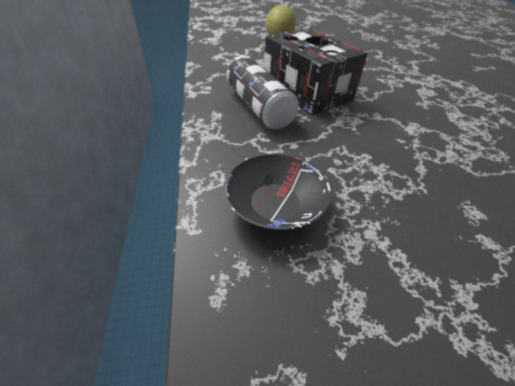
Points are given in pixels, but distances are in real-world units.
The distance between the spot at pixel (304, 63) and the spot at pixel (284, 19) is 271 millimeters.
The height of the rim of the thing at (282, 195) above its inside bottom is 21 millimeters.
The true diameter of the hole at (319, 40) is 44 millimeters.
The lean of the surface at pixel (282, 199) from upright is 90 deg.
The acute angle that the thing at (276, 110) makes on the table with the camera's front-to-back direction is 28 deg.
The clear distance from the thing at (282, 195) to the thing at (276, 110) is 74 millimeters.
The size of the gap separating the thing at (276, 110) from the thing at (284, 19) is 210 millimeters.
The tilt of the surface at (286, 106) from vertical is 0 deg.
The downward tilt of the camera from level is 46 deg.
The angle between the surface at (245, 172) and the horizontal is 41 deg.
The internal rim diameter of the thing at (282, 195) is 97 millimeters.
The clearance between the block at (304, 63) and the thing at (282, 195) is 136 millimeters.
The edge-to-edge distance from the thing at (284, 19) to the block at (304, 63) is 142 millimeters.
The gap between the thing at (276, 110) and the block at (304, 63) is 19 millimeters.
